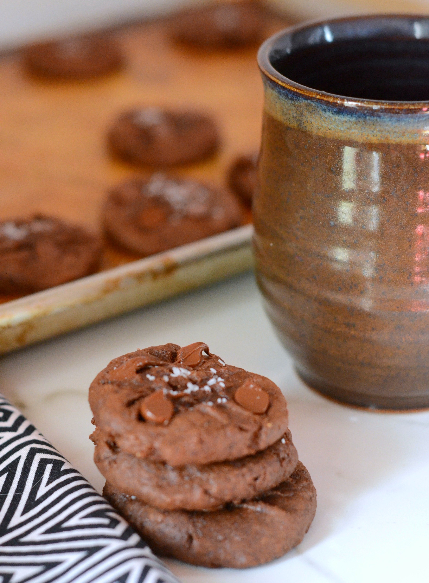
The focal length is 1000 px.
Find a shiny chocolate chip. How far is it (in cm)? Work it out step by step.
Pixel: (252, 397)
Opposite edges: (238, 387), (267, 408)
Size in pixels = √((267 − 238)² + (408 − 387)²) = 36 px
True size ≈ 1.1 cm
Depth = focal length × true size / size in pixels = 1000 × 1.1 / 36 = 30.6 cm
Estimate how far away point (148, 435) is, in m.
0.294
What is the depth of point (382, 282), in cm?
33.7
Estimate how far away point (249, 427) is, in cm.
29.9
